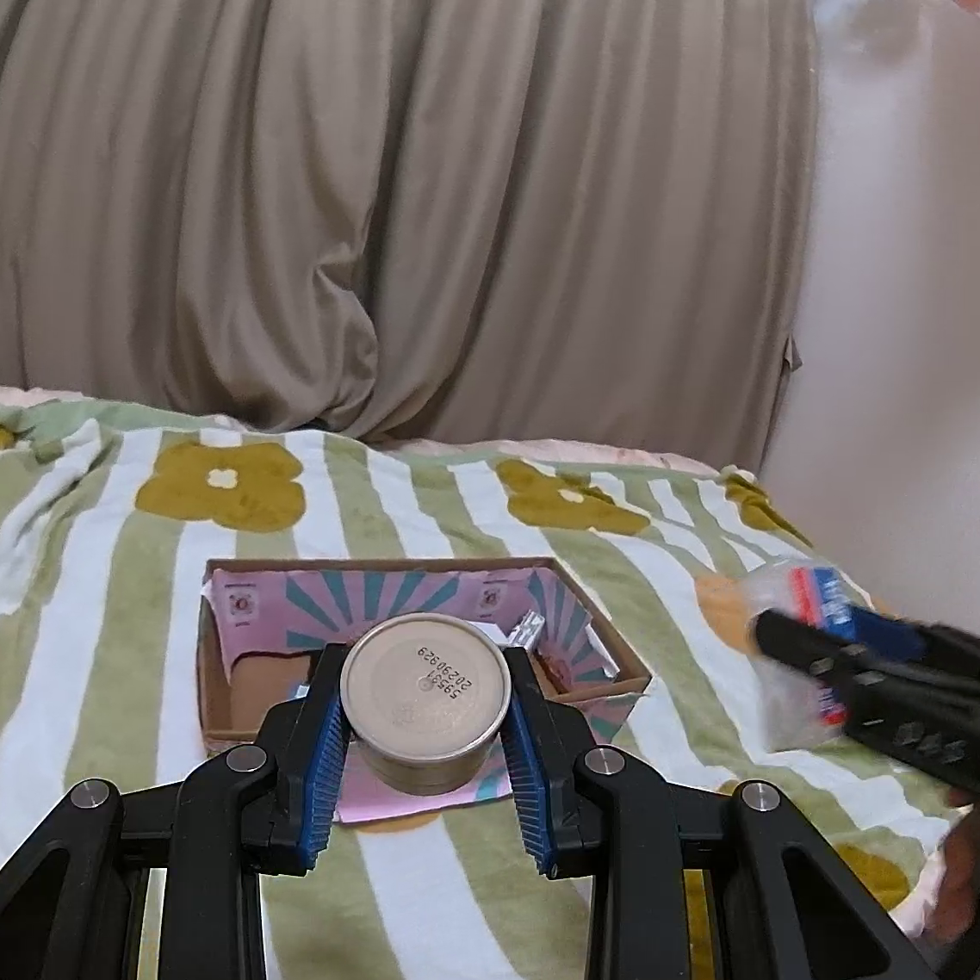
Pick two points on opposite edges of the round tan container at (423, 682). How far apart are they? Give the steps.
Actual size ≈ 3.2 cm
Edges: (344, 664), (494, 735)
Size in pixels = √((494 − 344)² + (735 − 664)²) = 166 px
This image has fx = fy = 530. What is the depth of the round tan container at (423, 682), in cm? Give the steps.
Depth = focal length × actual size ÷ size in pixels = 530 × 3.2 ÷ 166 = 10.2 cm
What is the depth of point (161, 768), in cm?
32.3
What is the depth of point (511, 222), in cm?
94.3
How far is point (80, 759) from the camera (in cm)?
30.3
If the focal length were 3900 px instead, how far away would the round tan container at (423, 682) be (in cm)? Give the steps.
Depth = focal length × actual size ÷ size in pixels = 3900 × 3.2 ÷ 166 = 75.2 cm
